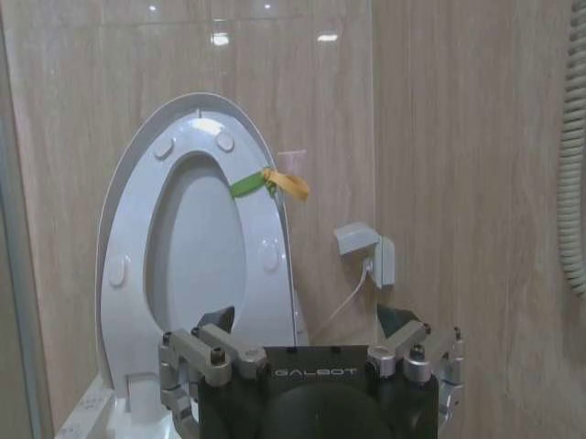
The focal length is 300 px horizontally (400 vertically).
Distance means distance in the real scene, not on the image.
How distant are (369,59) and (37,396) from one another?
126.2cm

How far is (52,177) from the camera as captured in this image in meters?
0.866

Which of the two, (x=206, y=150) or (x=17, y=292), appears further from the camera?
(x=17, y=292)

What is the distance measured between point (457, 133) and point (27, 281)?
1165 mm

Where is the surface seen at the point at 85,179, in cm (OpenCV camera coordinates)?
(-62.3, -10.2, 87.2)

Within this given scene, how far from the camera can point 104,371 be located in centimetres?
58.3

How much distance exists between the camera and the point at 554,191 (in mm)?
340

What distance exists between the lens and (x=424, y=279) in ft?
2.150

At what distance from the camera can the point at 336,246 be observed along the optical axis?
3.130 feet

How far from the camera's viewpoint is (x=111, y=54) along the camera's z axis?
840 millimetres

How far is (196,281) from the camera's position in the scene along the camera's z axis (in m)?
0.630

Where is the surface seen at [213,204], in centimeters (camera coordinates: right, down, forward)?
(-17.6, -3.4, 63.8)

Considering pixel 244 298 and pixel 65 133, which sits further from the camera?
pixel 65 133

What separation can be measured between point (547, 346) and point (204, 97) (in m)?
0.665

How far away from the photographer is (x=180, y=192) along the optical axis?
2.075 ft

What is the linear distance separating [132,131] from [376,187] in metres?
0.746

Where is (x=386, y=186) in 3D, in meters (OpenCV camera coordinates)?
(0.262, -0.084, 0.848)

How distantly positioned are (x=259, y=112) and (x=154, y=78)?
1.021ft

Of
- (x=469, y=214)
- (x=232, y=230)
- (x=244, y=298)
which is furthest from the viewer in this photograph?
(x=232, y=230)

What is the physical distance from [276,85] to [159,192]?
1.484 feet

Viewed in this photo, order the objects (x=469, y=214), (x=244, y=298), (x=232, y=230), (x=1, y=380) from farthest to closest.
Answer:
1. (x=1, y=380)
2. (x=232, y=230)
3. (x=244, y=298)
4. (x=469, y=214)

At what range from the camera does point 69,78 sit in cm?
84.0

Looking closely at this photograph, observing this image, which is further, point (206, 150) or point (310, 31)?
point (310, 31)
